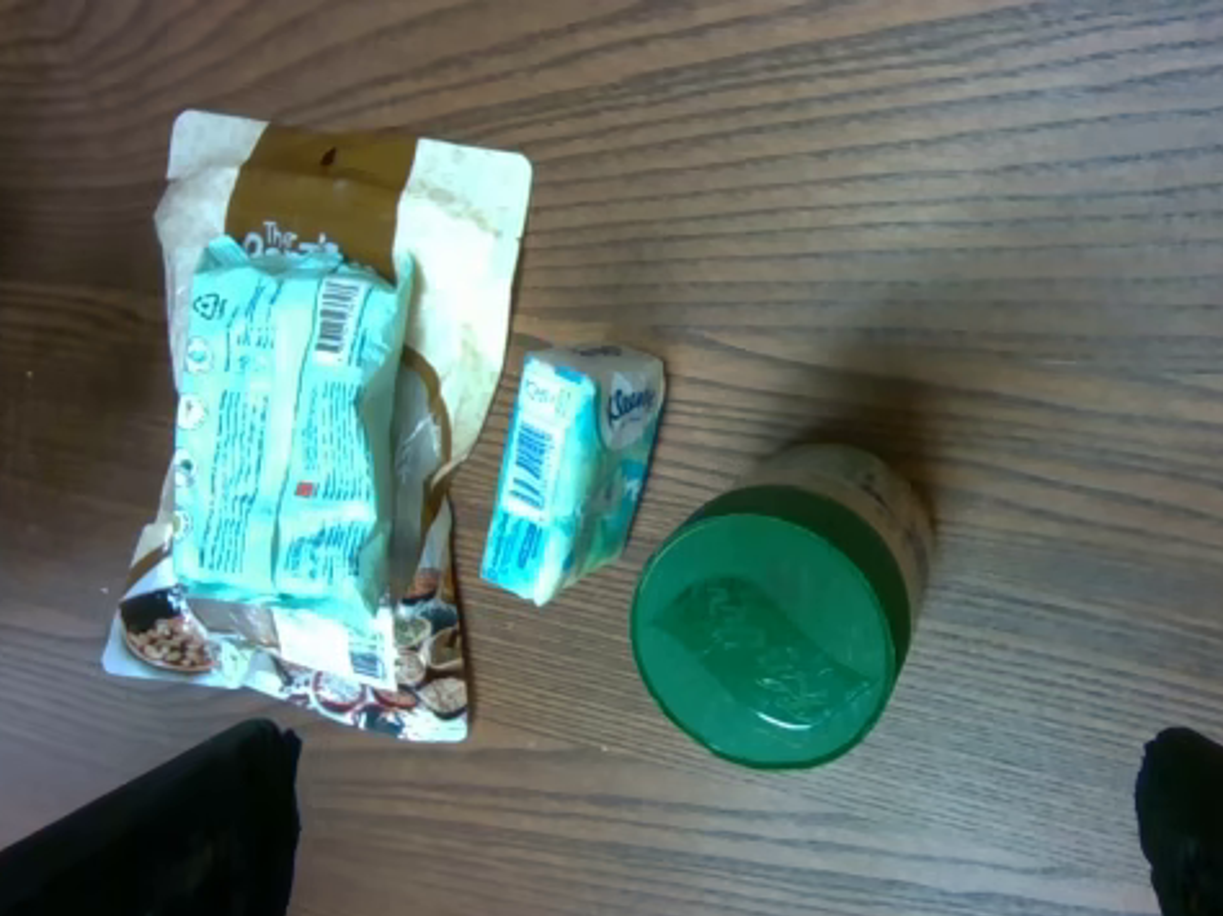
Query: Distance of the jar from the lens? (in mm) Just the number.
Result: 194
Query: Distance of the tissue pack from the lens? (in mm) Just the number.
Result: 239
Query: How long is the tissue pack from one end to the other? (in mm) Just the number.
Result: 79
